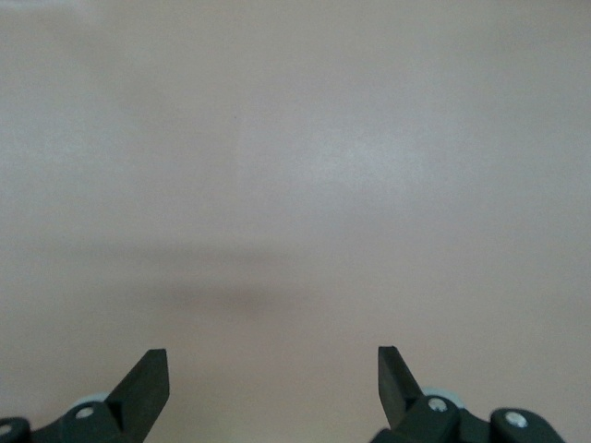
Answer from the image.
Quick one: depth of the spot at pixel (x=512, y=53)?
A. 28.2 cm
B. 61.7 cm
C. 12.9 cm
B
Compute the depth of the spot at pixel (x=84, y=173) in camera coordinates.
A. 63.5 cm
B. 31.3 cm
A
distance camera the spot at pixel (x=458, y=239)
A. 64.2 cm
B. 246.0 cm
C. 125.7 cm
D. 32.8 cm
A
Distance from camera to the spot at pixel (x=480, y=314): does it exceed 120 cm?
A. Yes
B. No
B
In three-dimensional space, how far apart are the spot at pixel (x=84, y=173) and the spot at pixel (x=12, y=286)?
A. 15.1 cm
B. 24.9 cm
B
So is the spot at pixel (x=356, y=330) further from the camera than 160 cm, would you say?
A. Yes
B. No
B
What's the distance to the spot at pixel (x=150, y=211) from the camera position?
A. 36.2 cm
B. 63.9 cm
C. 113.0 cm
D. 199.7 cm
B
